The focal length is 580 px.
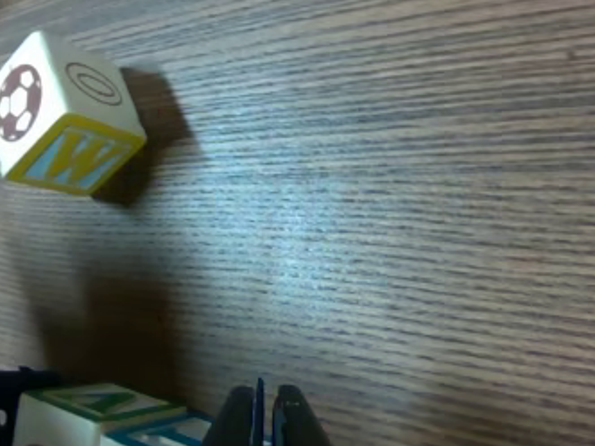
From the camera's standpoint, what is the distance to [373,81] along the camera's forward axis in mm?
131

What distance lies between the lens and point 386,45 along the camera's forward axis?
0.13 meters

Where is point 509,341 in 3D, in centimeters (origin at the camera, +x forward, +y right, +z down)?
(11.1, 3.9, 2.2)

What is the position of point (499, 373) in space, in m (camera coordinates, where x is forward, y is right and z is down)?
(0.111, 0.037, 0.028)

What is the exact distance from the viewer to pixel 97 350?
0.17 m

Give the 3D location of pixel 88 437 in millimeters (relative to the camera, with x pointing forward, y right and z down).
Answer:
(122, -44, 45)

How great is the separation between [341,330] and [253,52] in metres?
0.07

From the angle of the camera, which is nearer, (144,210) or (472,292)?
(472,292)

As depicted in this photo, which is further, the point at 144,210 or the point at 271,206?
the point at 144,210

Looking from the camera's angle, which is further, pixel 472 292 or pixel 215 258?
pixel 215 258

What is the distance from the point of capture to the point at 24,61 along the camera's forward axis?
0.15m

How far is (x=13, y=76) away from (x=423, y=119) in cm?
10.9

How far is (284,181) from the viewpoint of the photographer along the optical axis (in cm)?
14.0

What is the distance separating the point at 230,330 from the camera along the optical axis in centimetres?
14.3

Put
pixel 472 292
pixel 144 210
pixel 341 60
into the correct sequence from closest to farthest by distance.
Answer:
pixel 472 292
pixel 341 60
pixel 144 210

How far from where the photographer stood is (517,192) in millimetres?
113

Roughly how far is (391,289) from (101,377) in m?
0.09

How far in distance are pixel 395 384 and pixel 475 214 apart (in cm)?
3.8

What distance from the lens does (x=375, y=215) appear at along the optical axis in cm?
12.7

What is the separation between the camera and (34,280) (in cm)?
18.4

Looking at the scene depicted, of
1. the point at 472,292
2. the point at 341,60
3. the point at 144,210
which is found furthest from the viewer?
the point at 144,210
